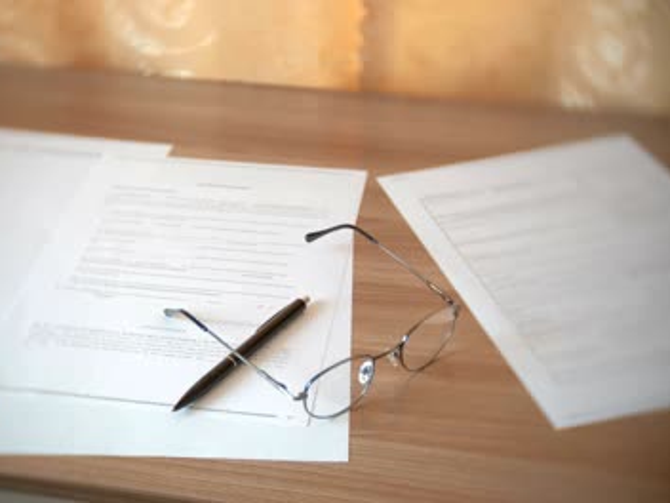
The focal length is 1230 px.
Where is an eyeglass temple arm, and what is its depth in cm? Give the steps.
Location: (387, 252)
Endpoints: (309, 233), (453, 300)
Size in the image = sqrt((453 - 309)**2 + (300 - 233)**2) = 159 px
Real size ~ 11.2 cm
Distance = focal length * real size / size in the image = 1230 * 11.2 / 159 = 86.6 cm
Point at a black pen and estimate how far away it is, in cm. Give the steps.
Location: (242, 351)
Endpoints: (172, 410), (309, 298)
Size in the image = sqrt((309 - 172)**2 + (410 - 298)**2) = 177 px
Real size ~ 11.4 cm
Distance = focal length * real size / size in the image = 1230 * 11.4 / 177 = 79.2 cm
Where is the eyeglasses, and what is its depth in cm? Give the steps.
Location: (334, 376)
Endpoints: (261, 376), (455, 319)
Size in the image = sqrt((455 - 261)**2 + (376 - 319)**2) = 202 px
Real size ~ 12.8 cm
Distance = focal length * real size / size in the image = 1230 * 12.8 / 202 = 77.9 cm
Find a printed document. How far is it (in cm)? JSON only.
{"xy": [185, 267], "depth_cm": 84.4}
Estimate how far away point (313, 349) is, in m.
0.784
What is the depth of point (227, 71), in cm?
105.7
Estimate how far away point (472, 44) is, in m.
1.024
